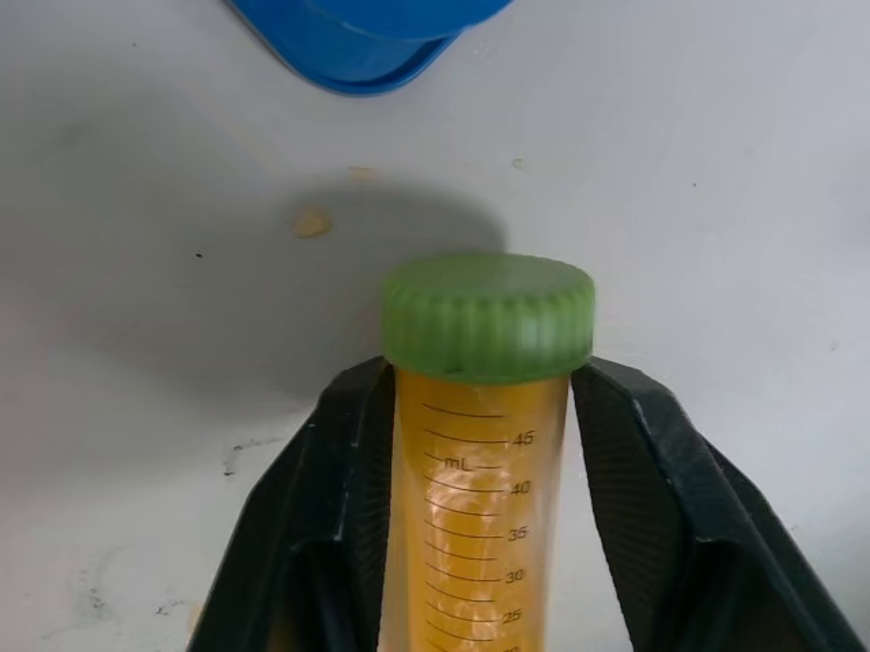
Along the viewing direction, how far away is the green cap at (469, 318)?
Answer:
I'd say 0.081 meters.
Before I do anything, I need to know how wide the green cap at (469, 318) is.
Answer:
Around 0.036 meters, I'd say.
